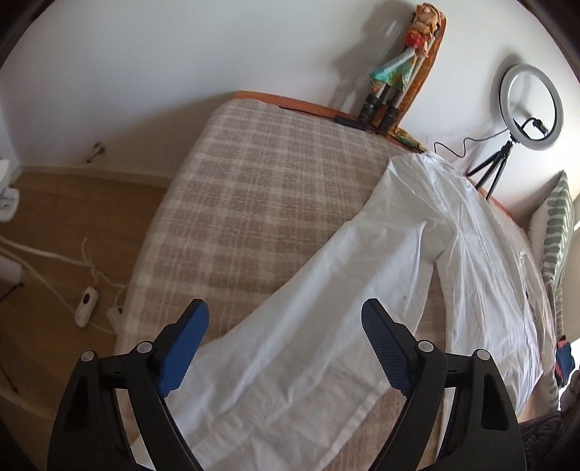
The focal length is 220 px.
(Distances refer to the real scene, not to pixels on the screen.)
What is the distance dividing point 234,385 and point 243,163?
23.4 cm

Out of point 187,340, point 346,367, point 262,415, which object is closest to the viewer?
point 187,340

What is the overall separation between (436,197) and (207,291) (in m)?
0.317

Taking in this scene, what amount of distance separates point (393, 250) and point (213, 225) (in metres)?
0.168

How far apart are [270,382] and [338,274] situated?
0.095 metres

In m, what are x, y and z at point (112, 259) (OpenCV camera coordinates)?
(-0.546, 0.069, 0.555)

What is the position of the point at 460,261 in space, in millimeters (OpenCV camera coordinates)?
(199, 26, 189)

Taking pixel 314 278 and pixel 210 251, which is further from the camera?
pixel 210 251

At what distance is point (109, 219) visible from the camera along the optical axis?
0.617 m

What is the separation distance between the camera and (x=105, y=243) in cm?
57.3

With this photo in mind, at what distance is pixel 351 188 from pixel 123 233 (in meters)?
0.710

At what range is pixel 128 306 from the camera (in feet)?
0.468

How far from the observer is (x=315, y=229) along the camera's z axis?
0.748 feet

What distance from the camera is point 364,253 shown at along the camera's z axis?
180 mm

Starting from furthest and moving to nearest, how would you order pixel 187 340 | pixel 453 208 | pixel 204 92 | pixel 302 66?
pixel 204 92
pixel 302 66
pixel 453 208
pixel 187 340

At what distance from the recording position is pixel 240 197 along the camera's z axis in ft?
0.751

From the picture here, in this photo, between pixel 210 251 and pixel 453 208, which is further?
pixel 453 208

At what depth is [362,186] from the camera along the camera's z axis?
29.0 centimetres

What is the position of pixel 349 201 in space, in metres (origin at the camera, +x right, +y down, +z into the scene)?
(0.082, -0.044, 0.265)

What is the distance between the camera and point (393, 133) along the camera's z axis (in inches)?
16.71

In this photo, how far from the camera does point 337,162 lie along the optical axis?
0.307 meters

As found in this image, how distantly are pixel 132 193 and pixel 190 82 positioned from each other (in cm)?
50.4

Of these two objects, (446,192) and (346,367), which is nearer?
(346,367)
